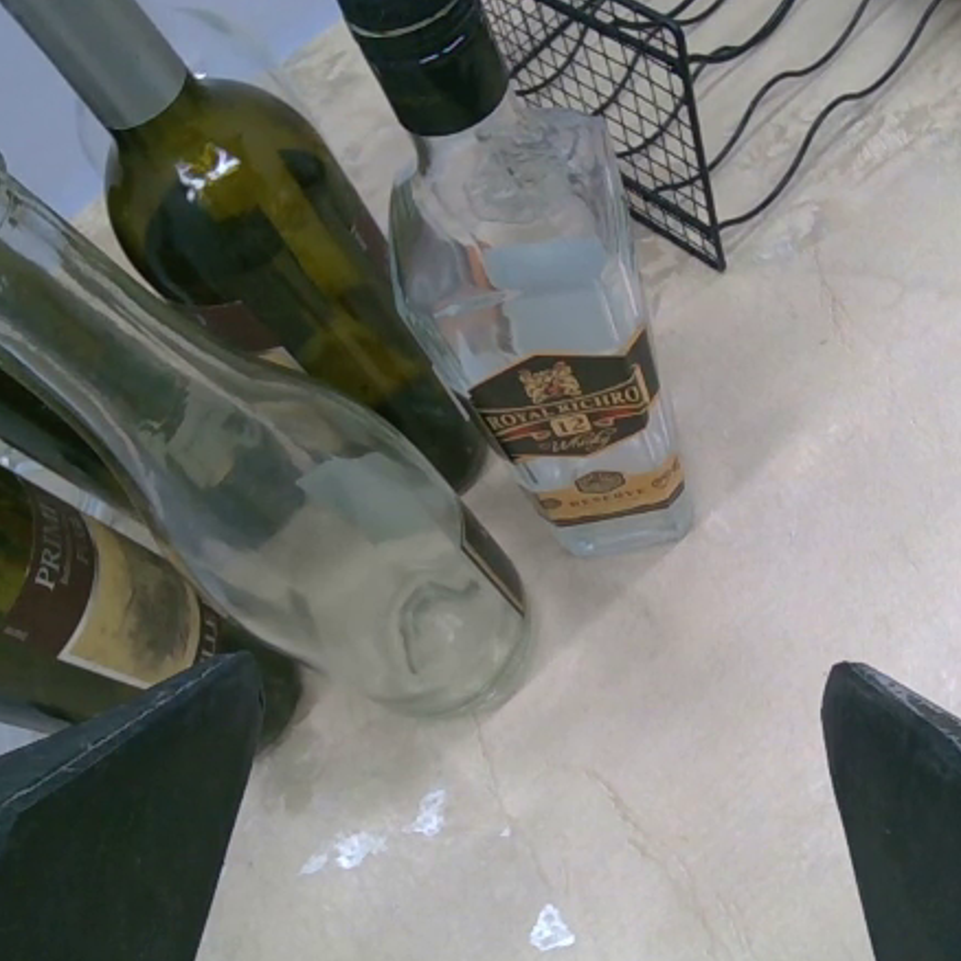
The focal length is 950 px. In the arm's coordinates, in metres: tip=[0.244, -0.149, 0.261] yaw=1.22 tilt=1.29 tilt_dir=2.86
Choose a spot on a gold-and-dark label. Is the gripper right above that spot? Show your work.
Gold-and-dark label: at (564, 404)
Spot straight below the gripper: (715, 851)
Offset right in the picture ≈ -0.025 m
Offset up in the picture ≈ 0.122 m
Picture right, in the arm's axes = (cos(yaw), sin(yaw)) = (cos(1.22), sin(1.22)) = (0.344, 0.939)
Picture up, in the arm's axes = (-sin(yaw), cos(yaw)) = (-0.939, 0.344)
Move = offset right × picture right + offset up × picture up = -0.025 × (0.344, 0.939) + 0.122 × (-0.939, 0.344) = (-0.123, 0.018) m
New position = tip + move = (0.244, -0.149) + (-0.123, 0.018) = (0.121, -0.131) m
Length of the move = √((-0.123)² + 0.018²) = 0.124 m
Lined up (within 0.02 m)? 0.124 ≥ 0.02, so no
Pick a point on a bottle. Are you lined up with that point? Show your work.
Bottle: at (306, 516)
Spot straight below the gripper: (715, 851)
Offset right in the picture ≈ -0.094 m
Offset up in the picture ≈ 0.075 m
Picture right, in the arm's axes = (cos(yaw), sin(yaw)) = (cos(1.22), sin(1.22)) = (0.344, 0.939)
Picture up, in the arm's axes = (-sin(yaw), cos(yaw)) = (-0.939, 0.344)
Move = offset right × picture right + offset up × picture up = -0.094 × (0.344, 0.939) + 0.075 × (-0.939, 0.344) = (-0.103, -0.062) m
New position = tip + move = (0.244, -0.149) + (-0.103, -0.062) = (0.141, -0.211) m
Length of the move = √((-0.103)² + (-0.062)²) = 0.120 m
Lined up (within 0.02 m)? 0.120 ≥ 0.02, so no
